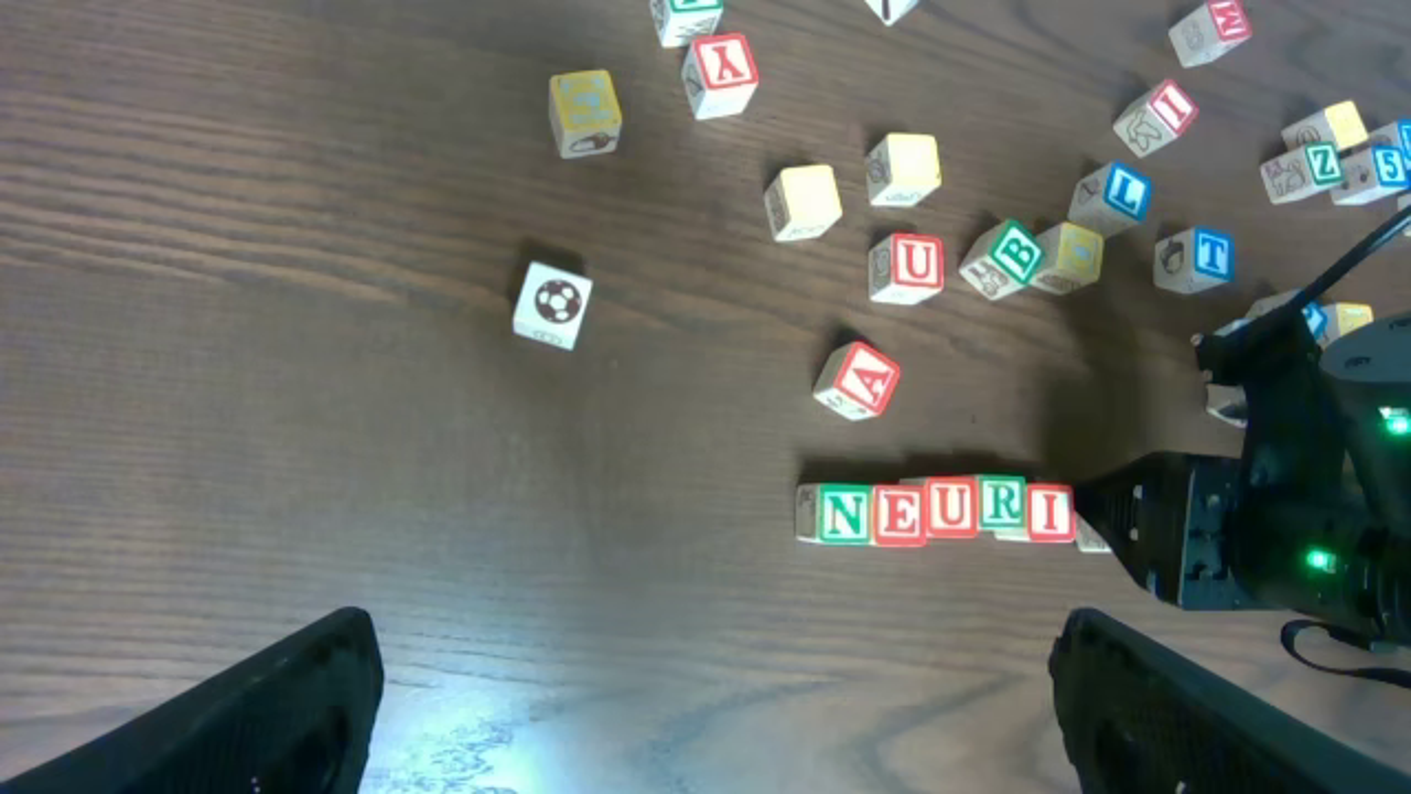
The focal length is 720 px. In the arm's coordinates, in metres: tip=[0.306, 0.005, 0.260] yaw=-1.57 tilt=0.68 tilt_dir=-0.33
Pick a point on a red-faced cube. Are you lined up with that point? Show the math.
Red-faced cube: at (909, 254)
Where the gripper would land, going straight down: (567, 561)
Gap right in the image ≈ 0.173 m
Gap up in the image ≈ 0.163 m
Image right, in the arm's axes = (cos(yaw), sin(yaw)) = (cos(-1.57), sin(-1.57)) = (0.001, -1.000)
Image up, in the arm's axes = (-sin(yaw), cos(yaw)) = (1.000, 0.001)
Move = gap right × image right + gap up × image up = 0.173 × (0.001, -1.000) + 0.163 × (1.000, 0.001) = (0.163, -0.173) m
New position = tip + move = (0.306, 0.005) + (0.163, -0.173) = (0.469, -0.168) m
Distance to move = √(0.163² + (-0.173)²) = 0.238 m
Lined up (within 0.02 m)? 0.238 ≥ 0.02, so no
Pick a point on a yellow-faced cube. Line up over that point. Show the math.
Yellow-faced cube: at (801, 197)
Where the gripper would land, going straight down: (567, 561)
Gap right in the image ≈ 0.110 m
Gap up in the image ≈ 0.187 m
Image right, in the arm's axes = (cos(yaw), sin(yaw)) = (cos(-1.57), sin(-1.57)) = (0.001, -1.000)
Image up, in the arm's axes = (-sin(yaw), cos(yaw)) = (1.000, 0.001)
Move = gap right × image right + gap up × image up = 0.110 × (0.001, -1.000) + 0.187 × (1.000, 0.001) = (0.187, -0.110) m
New position = tip + move = (0.306, 0.005) + (0.187, -0.110) = (0.493, -0.105) m
Distance to move = √(0.187² + (-0.110)²) = 0.217 m
Already lined up (within 0.02 m)? 0.217 ≥ 0.02, so no
